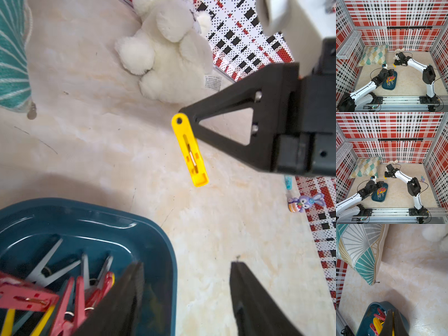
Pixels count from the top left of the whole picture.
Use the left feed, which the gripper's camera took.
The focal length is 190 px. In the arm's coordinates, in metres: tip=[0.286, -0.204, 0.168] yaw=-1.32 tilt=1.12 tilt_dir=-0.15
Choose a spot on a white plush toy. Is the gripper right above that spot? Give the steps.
White plush toy: at (170, 55)
Spot straight below the gripper: (96, 276)
Offset right in the image ≈ 0.029 m
Offset up in the image ≈ 0.295 m
Image right, in the arm's axes = (cos(yaw), sin(yaw)) = (cos(-1.32), sin(-1.32)) = (0.248, -0.969)
Image up, in the arm's axes = (-sin(yaw), cos(yaw)) = (0.969, 0.248)
Move = offset right × image right + offset up × image up = 0.029 × (0.248, -0.969) + 0.295 × (0.969, 0.248) = (0.293, 0.045) m
Target = tip + move = (0.286, -0.204) + (0.293, 0.045) = (0.579, -0.159) m
Distance to move = √(0.293² + 0.045²) = 0.296 m
Lined up (within 0.02 m)? 0.296 ≥ 0.02, so no
